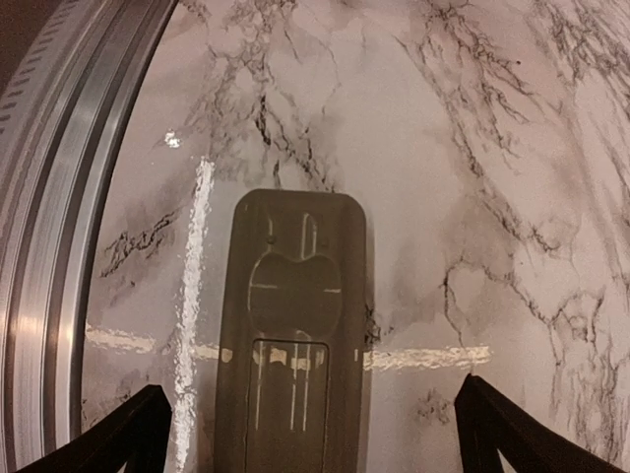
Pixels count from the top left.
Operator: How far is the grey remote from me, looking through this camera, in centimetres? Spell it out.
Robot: Ten centimetres
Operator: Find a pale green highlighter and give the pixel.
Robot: Pale green highlighter not found
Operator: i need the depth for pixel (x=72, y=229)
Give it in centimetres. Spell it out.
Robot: Thirteen centimetres
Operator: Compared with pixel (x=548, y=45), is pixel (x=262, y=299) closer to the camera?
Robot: Yep
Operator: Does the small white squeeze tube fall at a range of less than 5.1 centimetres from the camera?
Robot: Not in frame
